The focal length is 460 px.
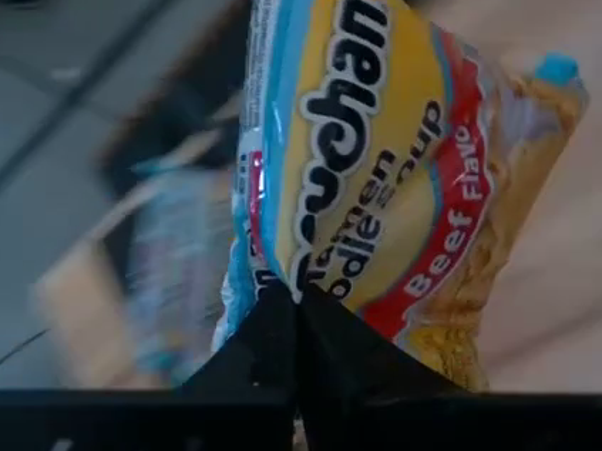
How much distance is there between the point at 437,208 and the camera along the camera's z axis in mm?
123

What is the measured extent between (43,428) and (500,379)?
0.33 meters

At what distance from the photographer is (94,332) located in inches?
13.72

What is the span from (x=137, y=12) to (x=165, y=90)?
1269 millimetres

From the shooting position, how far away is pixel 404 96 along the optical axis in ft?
0.36

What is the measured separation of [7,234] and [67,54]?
69.0 centimetres

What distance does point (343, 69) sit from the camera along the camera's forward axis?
0.332 feet

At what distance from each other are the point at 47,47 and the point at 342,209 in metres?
1.82

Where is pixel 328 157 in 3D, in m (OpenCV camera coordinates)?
(0.005, -0.015, 0.100)

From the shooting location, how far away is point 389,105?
0.11 meters

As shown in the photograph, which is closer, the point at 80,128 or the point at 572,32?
the point at 572,32

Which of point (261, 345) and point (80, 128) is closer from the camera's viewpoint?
point (261, 345)

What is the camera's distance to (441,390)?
0.06 m

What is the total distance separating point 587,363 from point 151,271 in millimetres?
272

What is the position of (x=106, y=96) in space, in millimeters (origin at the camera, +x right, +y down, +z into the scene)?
(-647, -430, 1464)

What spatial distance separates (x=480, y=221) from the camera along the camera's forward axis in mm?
133

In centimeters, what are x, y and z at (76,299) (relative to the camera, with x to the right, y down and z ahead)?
(-18.4, 6.1, 35.9)

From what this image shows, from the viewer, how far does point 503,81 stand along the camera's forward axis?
14.0 centimetres

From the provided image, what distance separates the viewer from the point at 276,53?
0.329 ft

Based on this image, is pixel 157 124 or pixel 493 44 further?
pixel 157 124

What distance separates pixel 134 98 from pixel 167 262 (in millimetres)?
1315

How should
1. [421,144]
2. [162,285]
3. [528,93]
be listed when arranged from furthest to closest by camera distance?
1. [162,285]
2. [528,93]
3. [421,144]

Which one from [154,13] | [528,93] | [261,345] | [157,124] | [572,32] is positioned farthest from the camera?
[154,13]
